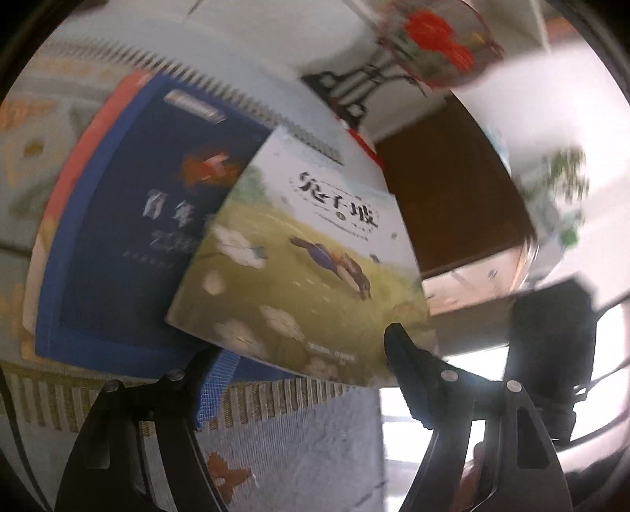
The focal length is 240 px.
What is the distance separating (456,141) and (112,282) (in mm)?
556

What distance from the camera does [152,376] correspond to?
0.09 meters

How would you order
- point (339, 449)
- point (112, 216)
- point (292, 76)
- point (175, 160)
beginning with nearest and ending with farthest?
point (112, 216), point (175, 160), point (339, 449), point (292, 76)

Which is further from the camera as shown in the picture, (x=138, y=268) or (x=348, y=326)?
(x=348, y=326)

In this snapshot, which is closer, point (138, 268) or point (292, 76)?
point (138, 268)

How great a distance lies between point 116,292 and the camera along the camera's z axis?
0.09m

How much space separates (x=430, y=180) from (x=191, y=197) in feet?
1.44

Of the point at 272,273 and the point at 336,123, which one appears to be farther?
the point at 336,123

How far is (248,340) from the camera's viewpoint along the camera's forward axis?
0.352 ft

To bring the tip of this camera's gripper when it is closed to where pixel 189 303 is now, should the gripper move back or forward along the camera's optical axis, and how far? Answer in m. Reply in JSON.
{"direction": "back", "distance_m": 0.028}

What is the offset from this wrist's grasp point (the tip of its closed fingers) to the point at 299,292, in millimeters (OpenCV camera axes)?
(-7, -18, 7)

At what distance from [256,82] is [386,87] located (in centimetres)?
30.6

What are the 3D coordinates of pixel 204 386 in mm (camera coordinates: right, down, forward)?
(-38, 44, 72)

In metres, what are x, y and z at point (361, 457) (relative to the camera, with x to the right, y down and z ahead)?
(0.048, 0.192, 0.178)

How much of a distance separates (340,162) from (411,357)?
0.994 ft

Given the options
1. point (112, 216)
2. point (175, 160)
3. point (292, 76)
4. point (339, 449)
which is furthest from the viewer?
point (292, 76)

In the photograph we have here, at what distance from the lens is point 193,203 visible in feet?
0.45

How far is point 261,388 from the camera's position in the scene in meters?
0.14

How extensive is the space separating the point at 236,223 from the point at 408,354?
114 millimetres

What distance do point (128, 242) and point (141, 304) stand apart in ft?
0.11

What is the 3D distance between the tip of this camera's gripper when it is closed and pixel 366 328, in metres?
0.04

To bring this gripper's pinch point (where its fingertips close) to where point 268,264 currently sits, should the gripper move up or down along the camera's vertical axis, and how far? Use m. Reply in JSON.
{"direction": "up", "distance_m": 0.034}

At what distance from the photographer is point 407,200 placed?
0.45m

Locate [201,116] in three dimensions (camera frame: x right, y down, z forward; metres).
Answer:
(-0.092, -0.121, 0.160)

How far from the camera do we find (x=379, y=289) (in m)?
0.17

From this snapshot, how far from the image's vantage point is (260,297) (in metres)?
0.12

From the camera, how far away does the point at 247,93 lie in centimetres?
22.2
